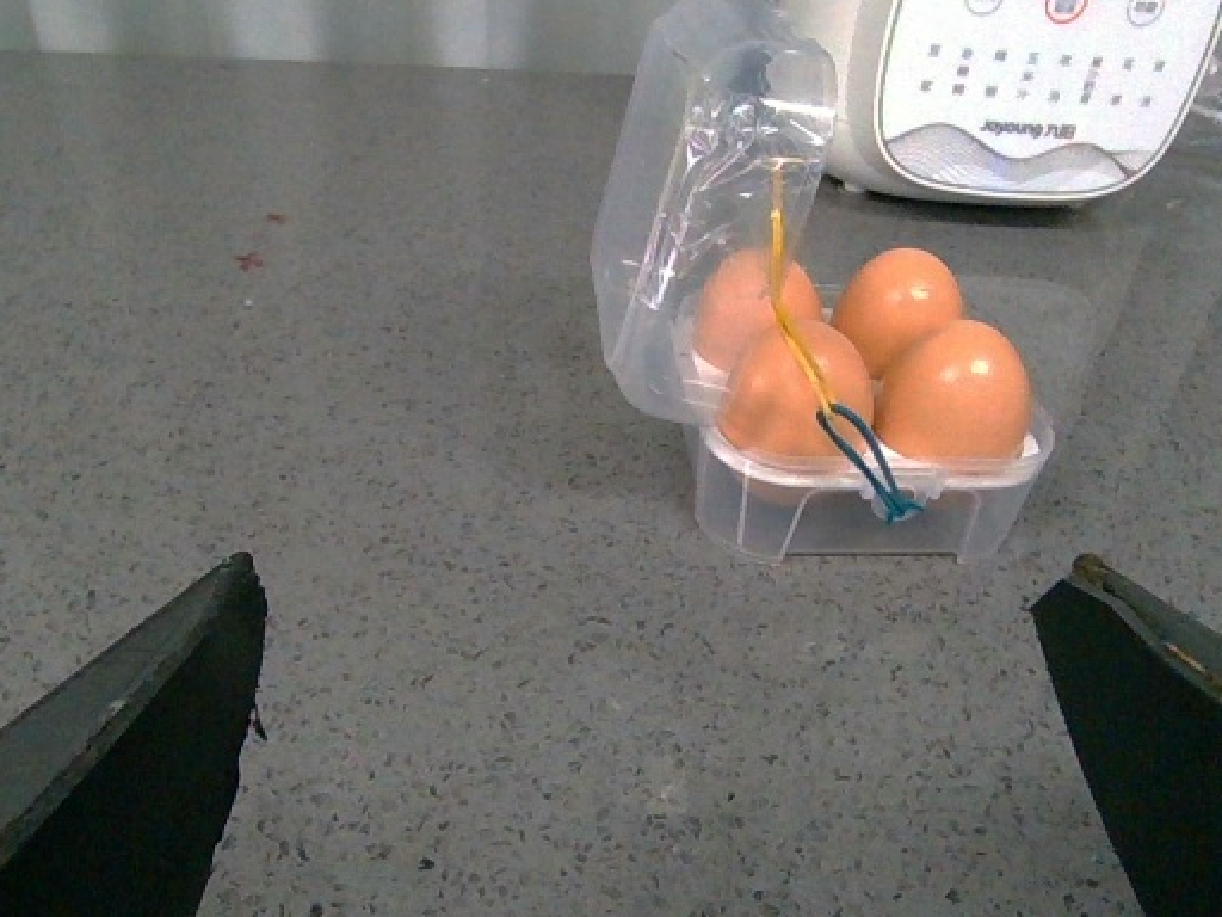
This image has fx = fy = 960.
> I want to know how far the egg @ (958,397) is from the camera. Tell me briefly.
I'd estimate 24.7 cm.
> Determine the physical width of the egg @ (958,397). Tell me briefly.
3.8 cm wide.
